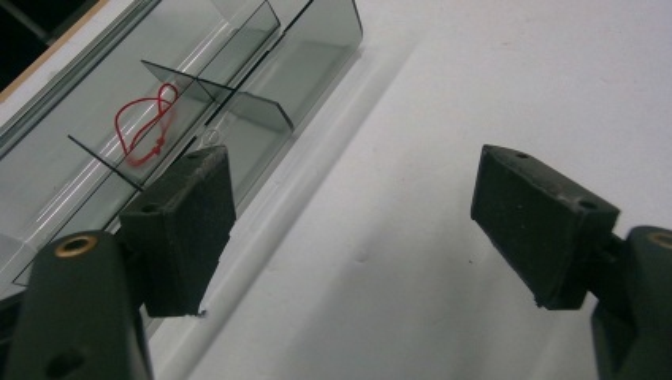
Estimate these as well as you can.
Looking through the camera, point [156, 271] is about 74 mm away.
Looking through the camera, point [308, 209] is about 145 mm away.
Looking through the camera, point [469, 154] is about 138 mm away.
